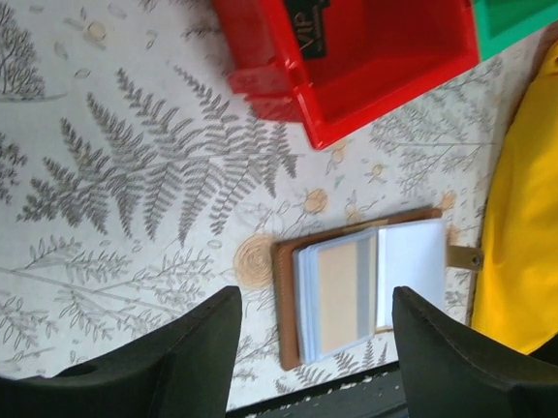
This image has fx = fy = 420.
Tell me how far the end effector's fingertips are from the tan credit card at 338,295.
16.9 cm
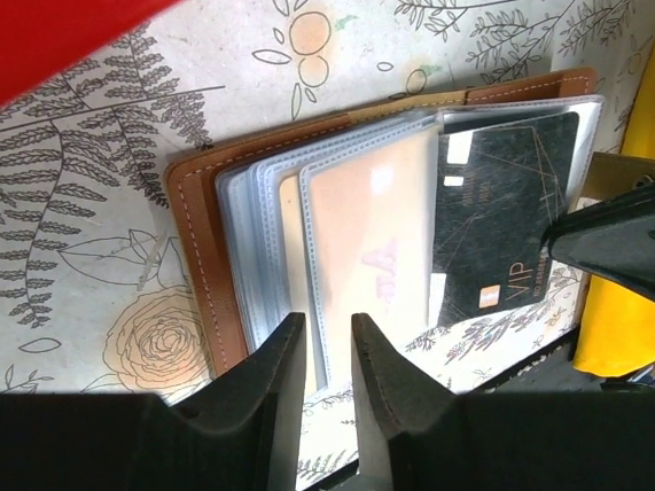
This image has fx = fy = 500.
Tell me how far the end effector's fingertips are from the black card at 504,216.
7.8 cm
